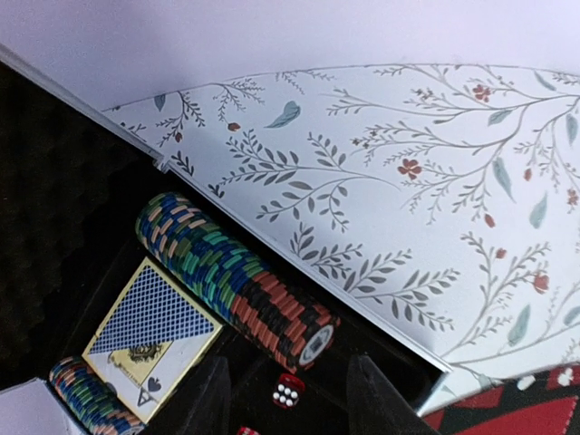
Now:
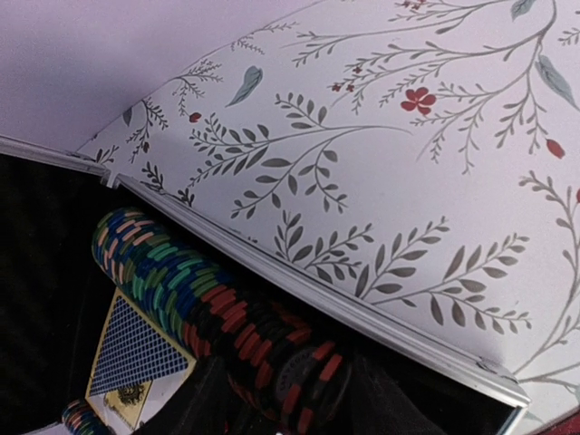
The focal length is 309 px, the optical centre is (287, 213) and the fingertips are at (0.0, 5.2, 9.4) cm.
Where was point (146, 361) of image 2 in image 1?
[169, 324]
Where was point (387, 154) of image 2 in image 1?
[381, 200]
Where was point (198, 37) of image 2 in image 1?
[252, 60]
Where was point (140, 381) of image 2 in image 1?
[158, 342]
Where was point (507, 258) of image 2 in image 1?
[444, 283]
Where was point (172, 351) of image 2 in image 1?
[200, 317]
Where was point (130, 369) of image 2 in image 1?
[149, 330]
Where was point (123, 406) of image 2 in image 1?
[132, 363]
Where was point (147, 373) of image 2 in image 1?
[168, 335]
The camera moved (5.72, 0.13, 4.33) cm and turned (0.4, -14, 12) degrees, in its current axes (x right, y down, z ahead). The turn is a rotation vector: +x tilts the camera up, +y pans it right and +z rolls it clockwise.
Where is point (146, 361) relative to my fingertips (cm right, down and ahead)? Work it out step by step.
Match in image 1: (169, 324)
Lens distortion: too large to triangulate
Estimated depth ≈ 13.0 cm
Right of the camera ≈ -7.0 cm
Down from the camera ≈ 7.3 cm
From the fingertips = (right, down, depth) - fingertips = (-7.0, 7.3, 13.0) - (0.0, 5.2, 9.4) = (-7.0, 2.1, 3.6) cm
Between the fingers? no
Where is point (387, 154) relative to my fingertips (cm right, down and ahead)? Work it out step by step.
Match in image 1: (381, 200)
Lens distortion: small
With the camera's turn undone = (381, 200) rotated by (-0.4, 14, -12) degrees = (466, 171)
Shift in x = 466 - 387 = 79 px
Pixels from centre = 466 - 287 = 179 px
Depth = (focal length × move right - pixels from centre × move ahead) / shift = (309 × 5.72 - 179 × 4.33) / 79 = (1767.48 - 775.07) / 79 = 992.41 / 79 = 12.6 cm
Right of the camera ≈ 4.3 cm
Down from the camera ≈ -2.5 cm
From the fingertips = (right, down, depth) - fingertips = (4.3, -2.5, 12.6) - (0.0, 5.2, 9.4) = (4.3, -7.7, 3.2) cm
Between the fingers? no
